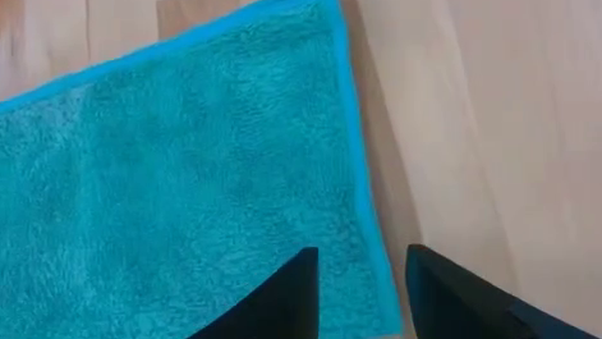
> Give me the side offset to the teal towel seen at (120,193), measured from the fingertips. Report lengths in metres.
Best guess: 0.103 metres to the left.
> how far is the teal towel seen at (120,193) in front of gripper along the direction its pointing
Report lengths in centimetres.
Roughly 8.2 centimetres.
